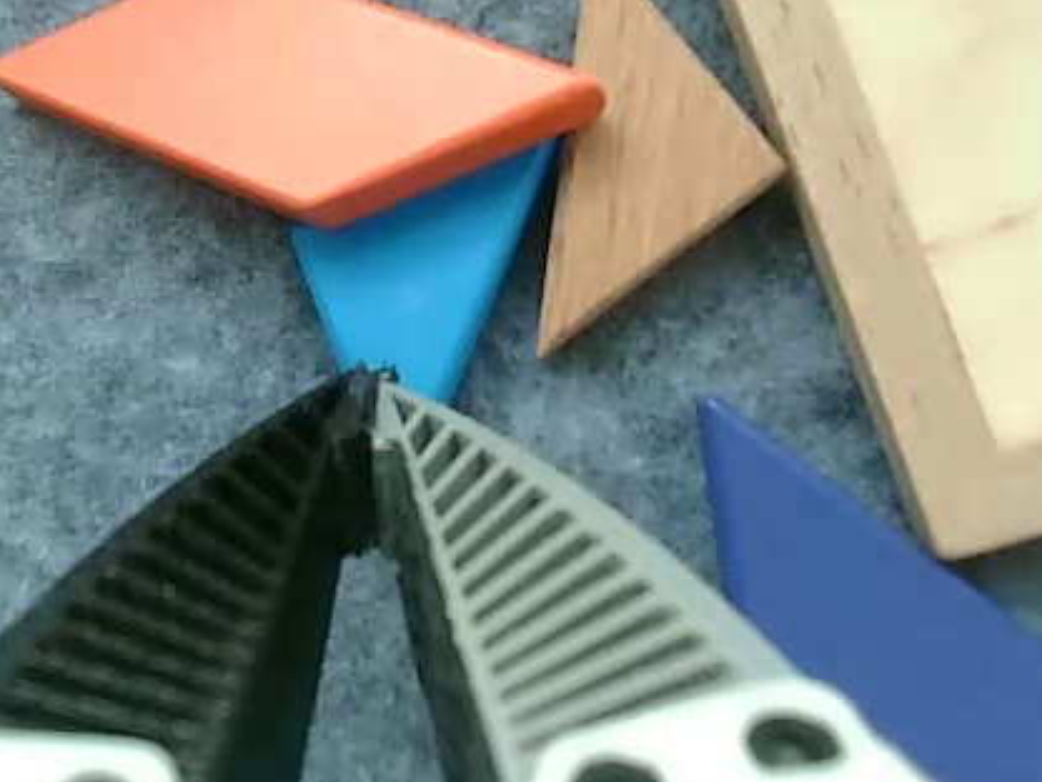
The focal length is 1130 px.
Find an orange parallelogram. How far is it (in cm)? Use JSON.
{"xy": [291, 88], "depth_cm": 12.1}
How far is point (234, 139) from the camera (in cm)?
12.1
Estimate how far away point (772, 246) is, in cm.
12.8
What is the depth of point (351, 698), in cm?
13.2
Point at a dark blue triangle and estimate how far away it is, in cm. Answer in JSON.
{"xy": [913, 642], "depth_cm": 11.0}
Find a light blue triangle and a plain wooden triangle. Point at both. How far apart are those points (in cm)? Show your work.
Light blue triangle: pixel (424, 276), depth ≈ 12.3 cm
Plain wooden triangle: pixel (649, 151), depth ≈ 12.0 cm
Offset across the image ≈ 2.7 cm
Depth offset = 12.3 - 12.0 = 0.3 cm
Total distance = √(offset across the image² + depth offset²) = √(2.7² + 0.3²) = 2.7 cm
